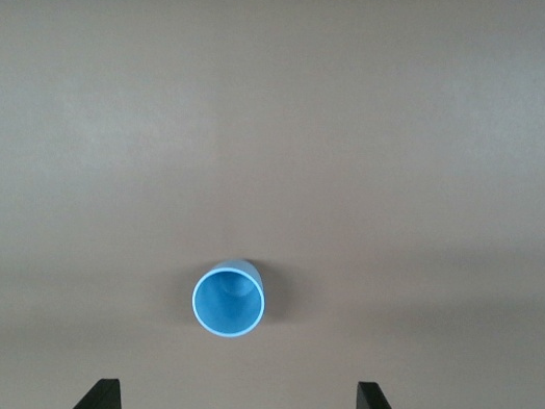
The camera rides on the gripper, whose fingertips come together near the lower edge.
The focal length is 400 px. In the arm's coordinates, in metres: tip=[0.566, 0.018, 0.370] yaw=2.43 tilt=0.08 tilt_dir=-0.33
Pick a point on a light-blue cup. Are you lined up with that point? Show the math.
Light-blue cup: at (228, 297)
Going straight down, the gripper lands at: (277, 249)
Gap right in the picture ≈ -0.066 m
Gap up in the picture ≈ -0.062 m
Picture right, in the arm's axes = (cos(yaw), sin(yaw)) = (cos(2.43), sin(2.43)) = (-0.757, 0.653)
Picture up, in the arm's axes = (-sin(yaw), cos(yaw)) = (-0.653, -0.757)
Move = gap right × picture right + gap up × picture up = -0.066 × (-0.757, 0.653) + (-0.062) × (-0.653, -0.757) = (0.090, 0.004) m
Goal = tip + move = (0.566, 0.018) + (0.090, 0.004) = (0.656, 0.022) m
Length of the move = √(0.090² + 0.004²) = 0.090 m
Lined up (within 0.02 m)? 0.090 ≥ 0.02, so no
